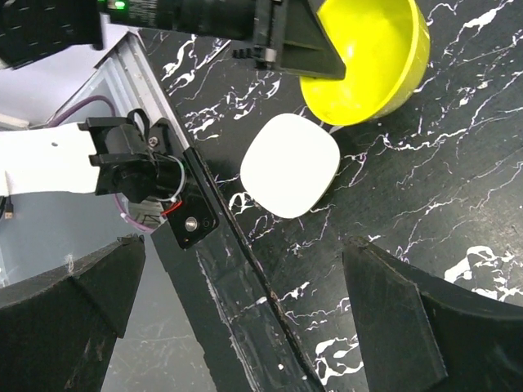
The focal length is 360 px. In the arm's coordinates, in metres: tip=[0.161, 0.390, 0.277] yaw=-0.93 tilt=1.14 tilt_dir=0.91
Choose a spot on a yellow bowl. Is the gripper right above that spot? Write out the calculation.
Yellow bowl: pixel (375, 28)
Where the gripper would land: (373, 258)
Gap right in the picture: about 0.039 m
Gap up in the picture: about 0.181 m
Picture right, in the arm's axes = (cos(yaw), sin(yaw)) = (cos(-0.93), sin(-0.93)) = (0.598, -0.802)
Picture up, in the arm's axes = (-sin(yaw), cos(yaw)) = (0.802, 0.598)
Move = gap right * picture right + gap up * picture up = 0.039 * (0.598, -0.802) + 0.181 * (0.802, 0.598) = (0.168, 0.077) m
New position = tip + move = (0.161, 0.390) + (0.168, 0.077) = (0.329, 0.467) m
Distance to move = sqrt(0.168^2 + 0.077^2) = 0.185 m
Lined up (within 0.02 m)? 0.185 >= 0.02, so no
